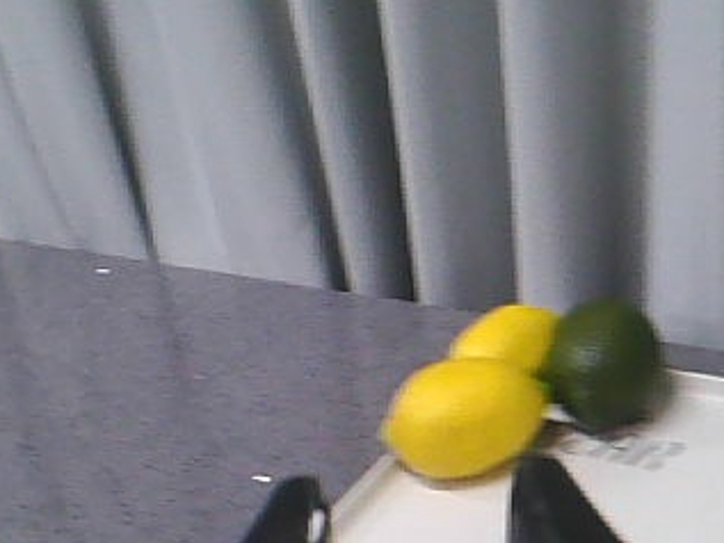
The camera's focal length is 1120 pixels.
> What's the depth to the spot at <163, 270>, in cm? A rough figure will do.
It's 98 centimeters away.
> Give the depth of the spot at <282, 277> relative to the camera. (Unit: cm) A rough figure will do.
About 91 centimeters.
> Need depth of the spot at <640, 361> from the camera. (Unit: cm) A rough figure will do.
Depth: 62 centimeters.
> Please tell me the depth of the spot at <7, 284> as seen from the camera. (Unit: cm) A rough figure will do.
Somewhere near 101 centimeters.
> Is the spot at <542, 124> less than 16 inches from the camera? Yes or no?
no
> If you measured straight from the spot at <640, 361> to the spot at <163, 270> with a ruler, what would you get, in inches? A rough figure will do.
19 inches
